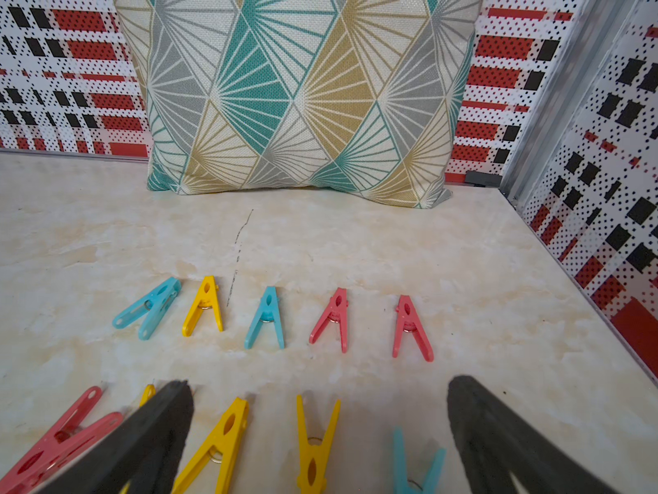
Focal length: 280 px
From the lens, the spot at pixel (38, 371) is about 7.7in away.
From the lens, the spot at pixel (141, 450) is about 2.7in away.
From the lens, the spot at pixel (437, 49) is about 10.8in away.
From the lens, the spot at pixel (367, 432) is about 7.3in away.
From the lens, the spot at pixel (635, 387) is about 8.8in away.
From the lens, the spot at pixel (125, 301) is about 9.6in away.
